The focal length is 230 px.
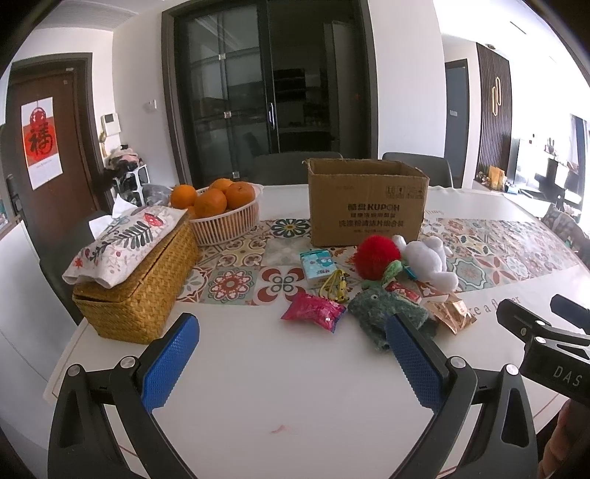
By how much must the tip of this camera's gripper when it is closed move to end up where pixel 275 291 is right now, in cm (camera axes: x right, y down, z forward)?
(-2.8, 3.1, 23.5)

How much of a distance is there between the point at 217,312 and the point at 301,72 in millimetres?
1810

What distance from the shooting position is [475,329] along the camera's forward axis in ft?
0.810

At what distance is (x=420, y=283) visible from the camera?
347 mm

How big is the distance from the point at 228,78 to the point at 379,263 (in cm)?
173.2

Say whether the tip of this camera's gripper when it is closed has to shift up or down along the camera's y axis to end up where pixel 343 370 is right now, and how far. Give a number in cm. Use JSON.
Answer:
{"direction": "down", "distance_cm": 11.0}

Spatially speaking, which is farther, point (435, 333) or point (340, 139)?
point (340, 139)

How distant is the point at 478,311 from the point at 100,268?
0.564 m

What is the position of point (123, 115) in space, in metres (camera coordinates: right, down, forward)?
(-1.463, -1.177, 1.285)

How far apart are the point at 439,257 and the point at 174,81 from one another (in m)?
1.988

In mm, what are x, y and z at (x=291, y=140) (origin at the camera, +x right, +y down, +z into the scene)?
(-5, -896, 1698)

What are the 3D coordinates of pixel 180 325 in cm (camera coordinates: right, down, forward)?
(-5.2, 3.5, 9.2)

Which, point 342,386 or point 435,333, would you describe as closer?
point 342,386

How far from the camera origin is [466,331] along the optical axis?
0.249m

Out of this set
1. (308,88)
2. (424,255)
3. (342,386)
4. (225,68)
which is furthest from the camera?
(308,88)

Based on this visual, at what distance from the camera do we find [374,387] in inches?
8.51

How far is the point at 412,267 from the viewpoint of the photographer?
33.4 centimetres

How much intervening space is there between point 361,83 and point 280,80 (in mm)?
630

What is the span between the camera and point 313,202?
0.403 meters

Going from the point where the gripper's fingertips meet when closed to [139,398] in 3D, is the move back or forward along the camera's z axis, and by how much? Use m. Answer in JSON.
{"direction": "back", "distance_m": 0.084}

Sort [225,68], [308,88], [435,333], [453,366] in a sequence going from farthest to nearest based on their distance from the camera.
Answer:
[308,88], [225,68], [435,333], [453,366]

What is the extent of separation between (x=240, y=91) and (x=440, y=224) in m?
1.597

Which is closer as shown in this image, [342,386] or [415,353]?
[415,353]

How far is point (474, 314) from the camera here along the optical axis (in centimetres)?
26.9

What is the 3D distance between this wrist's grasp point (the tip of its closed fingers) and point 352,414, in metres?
0.168

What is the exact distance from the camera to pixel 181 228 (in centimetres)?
38.9

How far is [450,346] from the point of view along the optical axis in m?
0.237
